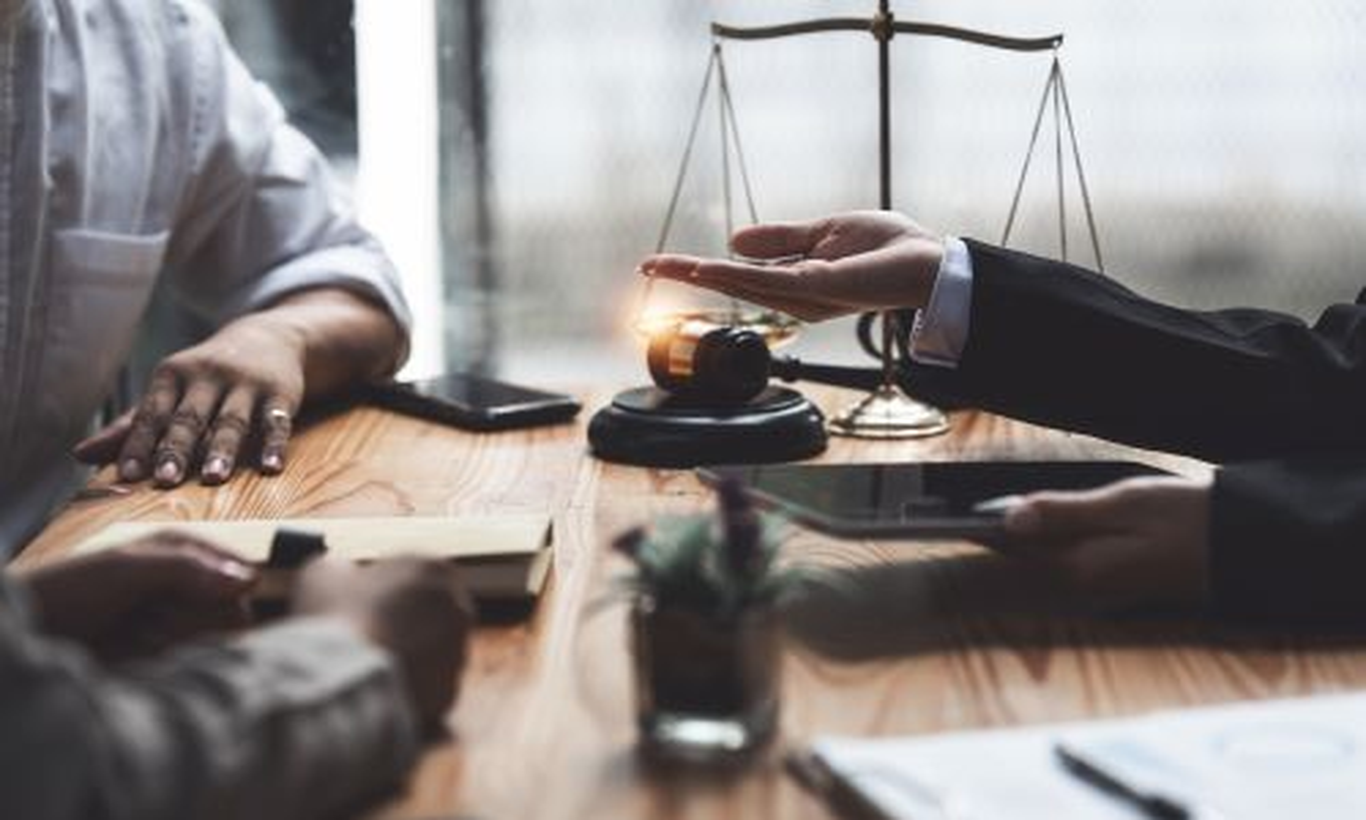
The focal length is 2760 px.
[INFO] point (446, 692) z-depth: 1121 mm
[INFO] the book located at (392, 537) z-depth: 1315 mm
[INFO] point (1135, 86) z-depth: 2123 mm
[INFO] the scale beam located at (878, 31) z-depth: 1721 mm
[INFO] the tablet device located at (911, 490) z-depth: 1372 mm
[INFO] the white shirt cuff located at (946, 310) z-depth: 1494 mm
